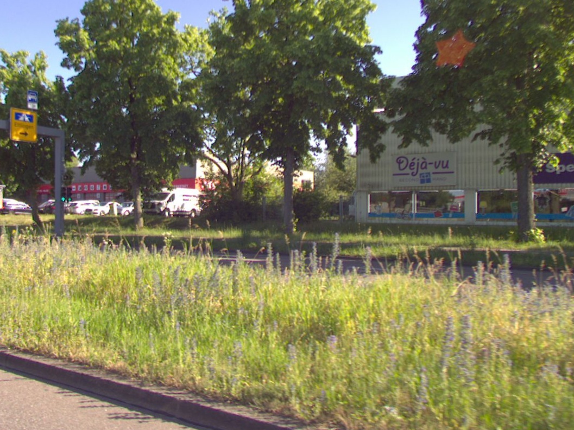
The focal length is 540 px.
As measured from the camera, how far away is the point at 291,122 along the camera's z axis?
26676 mm

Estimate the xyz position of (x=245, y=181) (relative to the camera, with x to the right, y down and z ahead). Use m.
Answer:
(-2.90, -2.24, 37.43)

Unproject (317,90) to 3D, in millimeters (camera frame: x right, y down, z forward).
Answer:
(1131, -4762, 21662)

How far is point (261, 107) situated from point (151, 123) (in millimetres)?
8146

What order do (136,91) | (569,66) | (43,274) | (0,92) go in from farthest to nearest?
(0,92)
(136,91)
(569,66)
(43,274)

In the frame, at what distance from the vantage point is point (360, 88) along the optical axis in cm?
2370

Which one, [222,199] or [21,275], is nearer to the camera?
[21,275]

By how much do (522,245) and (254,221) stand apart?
18042 millimetres

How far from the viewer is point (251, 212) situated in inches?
1419

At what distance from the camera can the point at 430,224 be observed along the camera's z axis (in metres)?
32.8

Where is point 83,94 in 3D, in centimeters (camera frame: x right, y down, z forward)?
(-1135, -662, 2882)

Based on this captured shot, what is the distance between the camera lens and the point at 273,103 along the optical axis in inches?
1006

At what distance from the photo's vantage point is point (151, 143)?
2900cm

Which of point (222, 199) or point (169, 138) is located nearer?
point (169, 138)

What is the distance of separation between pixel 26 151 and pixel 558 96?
2905 centimetres

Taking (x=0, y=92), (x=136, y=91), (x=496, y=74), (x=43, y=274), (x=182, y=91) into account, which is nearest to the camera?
(x=43, y=274)

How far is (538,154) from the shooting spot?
906 inches

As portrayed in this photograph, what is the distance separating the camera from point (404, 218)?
3356 cm

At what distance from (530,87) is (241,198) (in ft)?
61.7

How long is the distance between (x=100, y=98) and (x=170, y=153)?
16.7ft

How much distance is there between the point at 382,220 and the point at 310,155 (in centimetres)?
829

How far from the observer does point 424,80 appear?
2347 cm
